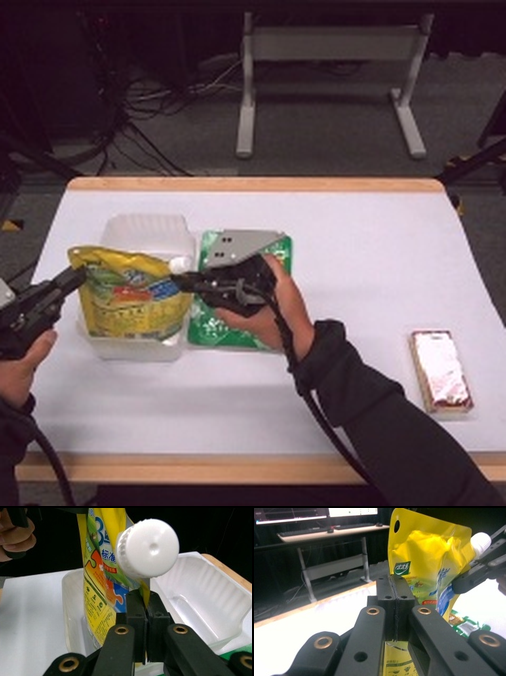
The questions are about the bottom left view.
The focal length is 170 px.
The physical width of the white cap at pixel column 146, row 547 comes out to thirty millimetres.
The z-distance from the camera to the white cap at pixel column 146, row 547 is seventy-six millimetres.
